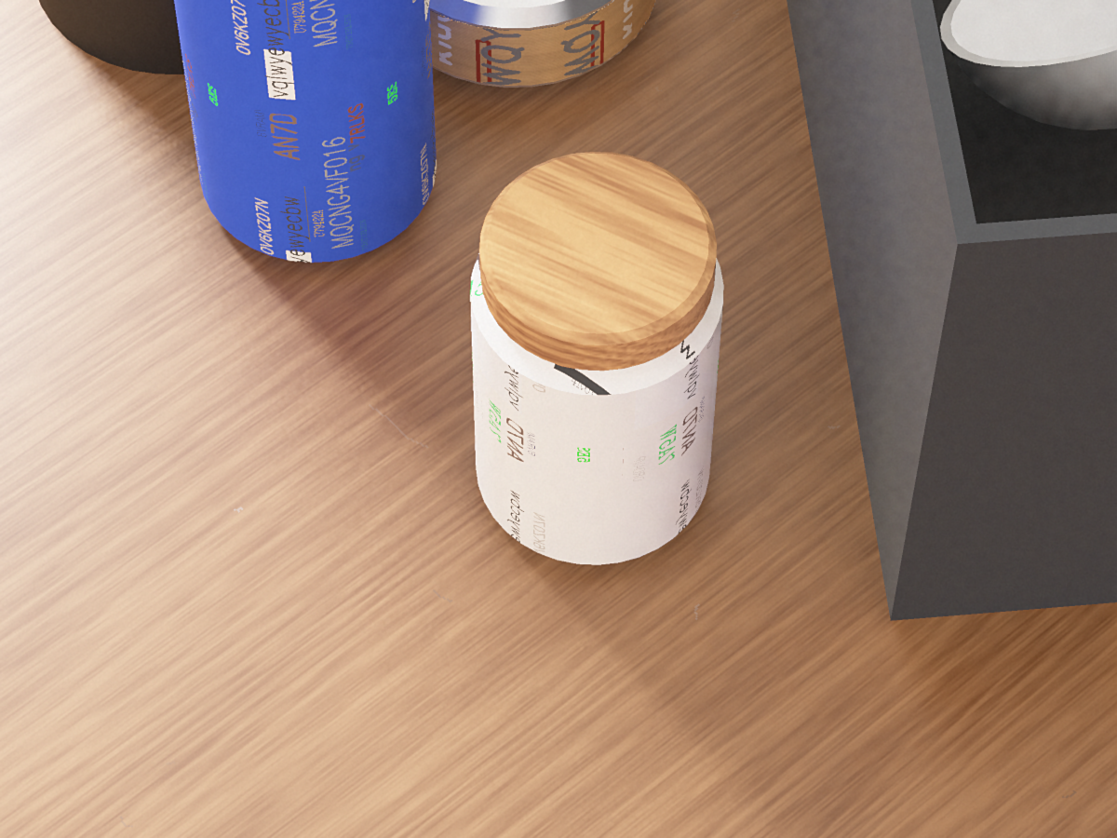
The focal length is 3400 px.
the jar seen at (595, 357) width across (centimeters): 6.1
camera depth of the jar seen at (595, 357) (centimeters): 81.2
